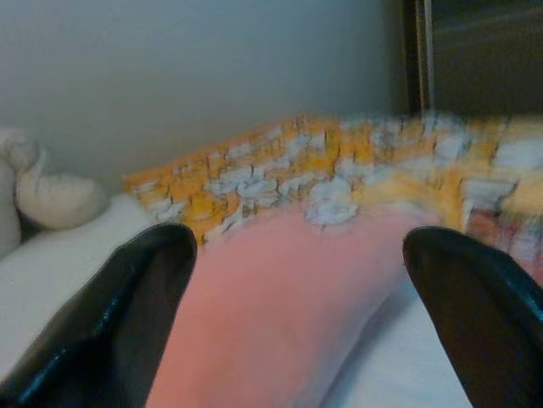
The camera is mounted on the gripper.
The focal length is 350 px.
Out of the spot at (324,304) and the spot at (176,180), which is closer in? spot at (324,304)
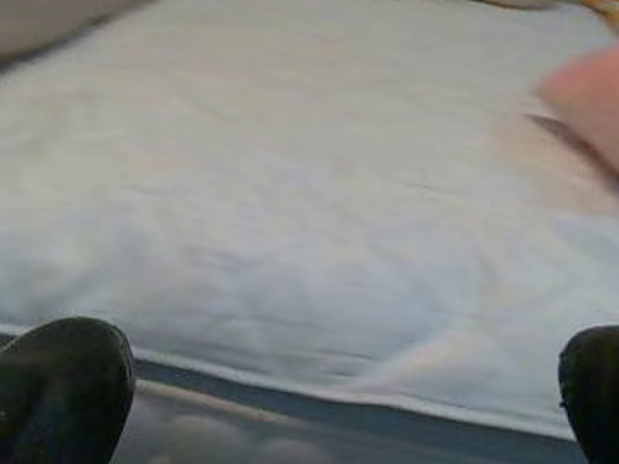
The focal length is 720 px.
Out of the spot at (49,286) and the spot at (62,174), which is closer in? spot at (49,286)
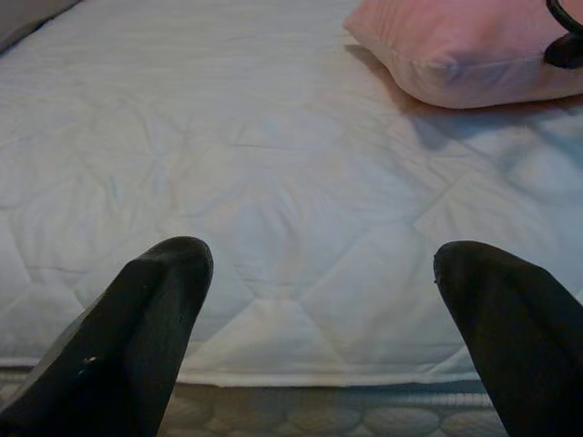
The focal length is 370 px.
Out of the spot at (373,174) and the spot at (261,296), which is closer in? spot at (261,296)
